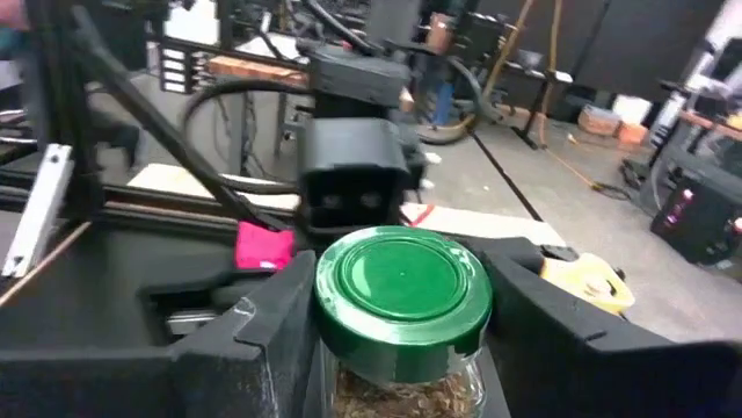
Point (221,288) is 20.6cm above the work surface.
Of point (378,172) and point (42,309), point (42,309) is lower.
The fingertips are 26.5cm off the work surface.
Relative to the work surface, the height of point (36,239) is 2.4cm.
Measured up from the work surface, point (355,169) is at 26.3cm.
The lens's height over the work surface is 33.5cm.
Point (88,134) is 11.6cm above the work surface.
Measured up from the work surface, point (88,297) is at 0.0cm.
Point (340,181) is 25.6cm above the work surface.
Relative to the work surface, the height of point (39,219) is 4.0cm.
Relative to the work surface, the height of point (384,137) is 27.3cm.
